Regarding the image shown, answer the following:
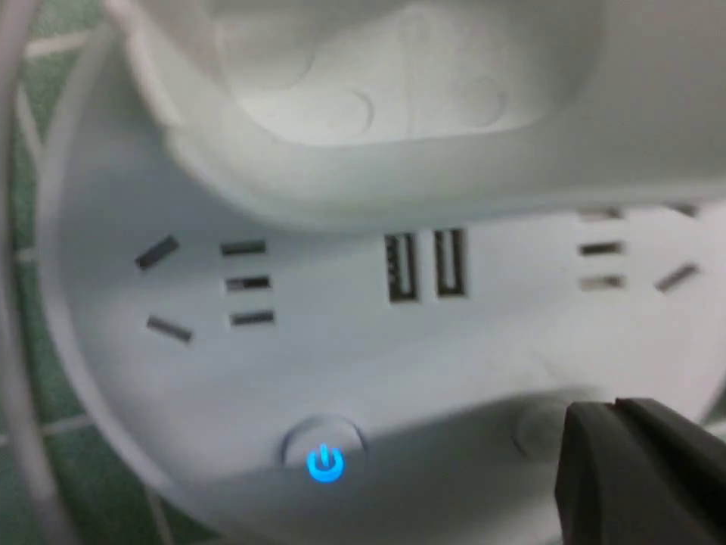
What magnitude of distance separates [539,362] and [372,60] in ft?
0.20

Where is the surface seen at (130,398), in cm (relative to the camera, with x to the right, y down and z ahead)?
(-4.1, 2.2, 12.0)

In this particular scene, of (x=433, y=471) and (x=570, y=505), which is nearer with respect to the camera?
(x=570, y=505)

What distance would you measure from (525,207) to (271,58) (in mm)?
63

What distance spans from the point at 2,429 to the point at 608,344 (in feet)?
0.42

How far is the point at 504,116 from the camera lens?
117mm

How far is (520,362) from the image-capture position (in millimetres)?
126

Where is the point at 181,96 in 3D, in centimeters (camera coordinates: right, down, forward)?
(-1.8, -1.7, 6.6)

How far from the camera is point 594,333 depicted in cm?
12.7

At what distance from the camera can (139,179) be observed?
4.34 inches

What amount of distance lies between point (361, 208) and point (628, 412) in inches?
2.75

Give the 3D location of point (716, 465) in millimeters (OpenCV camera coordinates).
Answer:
(46, 25, 90)

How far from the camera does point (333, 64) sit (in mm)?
112

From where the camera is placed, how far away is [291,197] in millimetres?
63

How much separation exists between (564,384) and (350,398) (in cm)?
4.0

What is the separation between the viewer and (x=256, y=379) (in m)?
0.12

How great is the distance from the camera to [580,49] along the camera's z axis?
4.58 inches

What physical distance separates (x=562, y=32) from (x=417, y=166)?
0.124 ft

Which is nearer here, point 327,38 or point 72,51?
point 327,38

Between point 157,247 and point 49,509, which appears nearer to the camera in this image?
point 157,247

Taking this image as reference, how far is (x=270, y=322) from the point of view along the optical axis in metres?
0.12
